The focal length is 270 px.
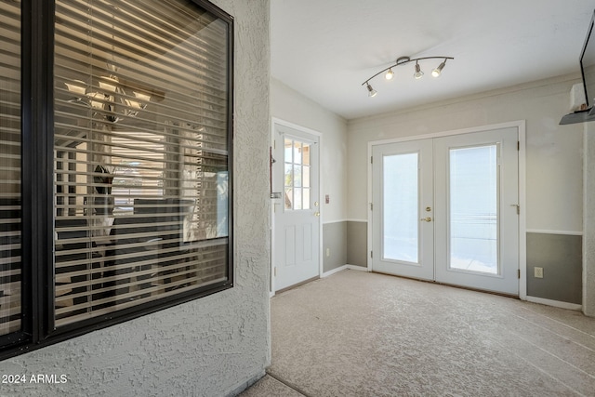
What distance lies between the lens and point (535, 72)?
2.88 m

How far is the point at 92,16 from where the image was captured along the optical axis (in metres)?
1.07

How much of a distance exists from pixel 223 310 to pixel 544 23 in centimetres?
314

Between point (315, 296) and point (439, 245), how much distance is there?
1.84m

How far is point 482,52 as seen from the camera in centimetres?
250

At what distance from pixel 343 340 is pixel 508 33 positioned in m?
2.89

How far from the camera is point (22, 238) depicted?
0.90 metres

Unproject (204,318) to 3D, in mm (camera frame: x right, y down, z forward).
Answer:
(-491, 637, 1424)

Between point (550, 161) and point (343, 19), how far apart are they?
2791 millimetres

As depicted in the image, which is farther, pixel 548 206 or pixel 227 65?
pixel 548 206

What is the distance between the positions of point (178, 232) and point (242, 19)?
131 cm

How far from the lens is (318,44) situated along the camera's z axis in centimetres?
242

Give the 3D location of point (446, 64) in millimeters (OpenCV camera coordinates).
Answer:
(1525, -1368, 2738)

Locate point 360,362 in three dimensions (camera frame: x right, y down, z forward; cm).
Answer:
(45, 118, 193)

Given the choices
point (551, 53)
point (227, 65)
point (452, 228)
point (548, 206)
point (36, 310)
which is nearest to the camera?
point (36, 310)

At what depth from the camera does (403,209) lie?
3.98 m

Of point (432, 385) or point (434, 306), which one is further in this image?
point (434, 306)

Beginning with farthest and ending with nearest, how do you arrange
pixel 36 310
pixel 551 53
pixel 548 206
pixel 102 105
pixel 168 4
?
1. pixel 548 206
2. pixel 551 53
3. pixel 168 4
4. pixel 102 105
5. pixel 36 310

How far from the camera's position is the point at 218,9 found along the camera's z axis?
1.50m

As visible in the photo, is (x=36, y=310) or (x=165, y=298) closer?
(x=36, y=310)

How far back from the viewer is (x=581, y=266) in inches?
111

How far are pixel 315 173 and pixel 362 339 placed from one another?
230 cm

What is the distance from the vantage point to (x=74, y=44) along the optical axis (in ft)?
3.37
